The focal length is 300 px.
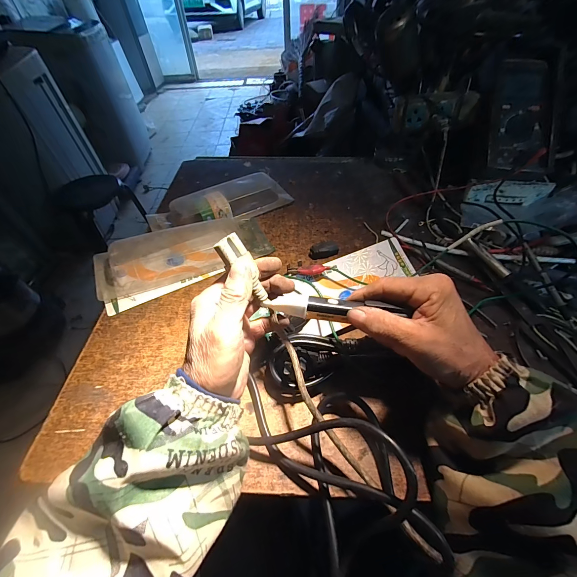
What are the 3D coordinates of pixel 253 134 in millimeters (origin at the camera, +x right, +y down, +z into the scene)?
(-194, -857, 1648)

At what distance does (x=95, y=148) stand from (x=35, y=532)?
6.924 ft

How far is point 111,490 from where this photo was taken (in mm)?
191

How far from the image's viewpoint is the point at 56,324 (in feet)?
4.408

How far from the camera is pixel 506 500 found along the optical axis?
0.212 metres

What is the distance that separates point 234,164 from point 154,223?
0.238m

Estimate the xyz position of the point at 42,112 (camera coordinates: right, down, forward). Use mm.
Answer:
(-1127, -806, 1355)

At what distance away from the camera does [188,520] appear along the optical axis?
211 millimetres

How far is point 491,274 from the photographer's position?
40.9cm

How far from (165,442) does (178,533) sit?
0.060 metres

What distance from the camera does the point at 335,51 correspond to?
6.115 ft

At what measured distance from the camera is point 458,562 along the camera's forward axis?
9.50 inches

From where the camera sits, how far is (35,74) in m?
1.350

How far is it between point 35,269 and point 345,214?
1.796 metres

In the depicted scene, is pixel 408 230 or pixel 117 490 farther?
pixel 408 230

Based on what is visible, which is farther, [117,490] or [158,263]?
[158,263]

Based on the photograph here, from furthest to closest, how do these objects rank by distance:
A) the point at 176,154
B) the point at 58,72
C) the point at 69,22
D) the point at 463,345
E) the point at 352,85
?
the point at 176,154
the point at 69,22
the point at 58,72
the point at 352,85
the point at 463,345

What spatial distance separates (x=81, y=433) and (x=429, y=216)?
1.812 ft

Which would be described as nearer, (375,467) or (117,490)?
(117,490)

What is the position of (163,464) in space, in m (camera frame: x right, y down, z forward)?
(-0.084, 0.118, 0.199)

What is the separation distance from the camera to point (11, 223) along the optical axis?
1437 mm

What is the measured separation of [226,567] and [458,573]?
327 millimetres

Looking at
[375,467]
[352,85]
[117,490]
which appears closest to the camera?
[117,490]
